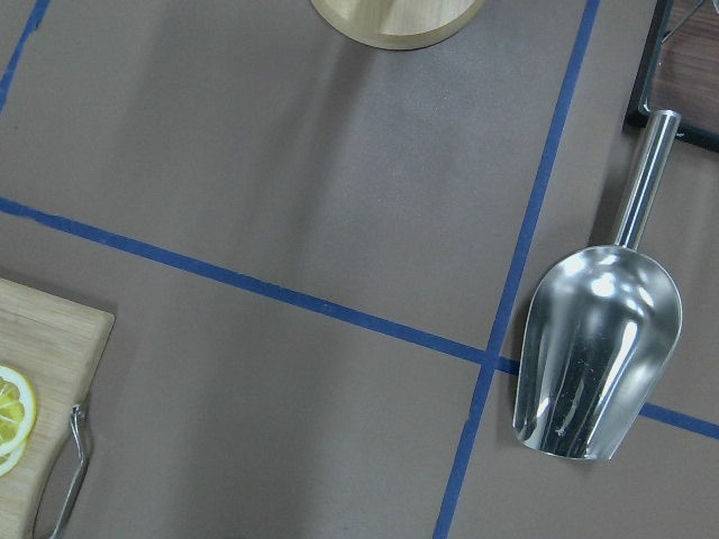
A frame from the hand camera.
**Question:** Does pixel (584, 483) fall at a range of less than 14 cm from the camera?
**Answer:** No

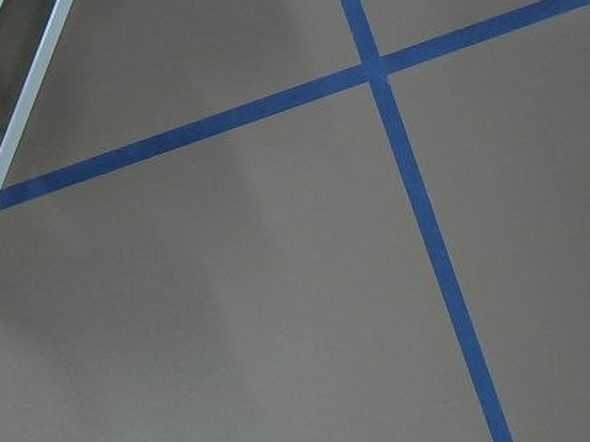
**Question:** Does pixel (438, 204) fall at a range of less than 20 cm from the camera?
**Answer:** No

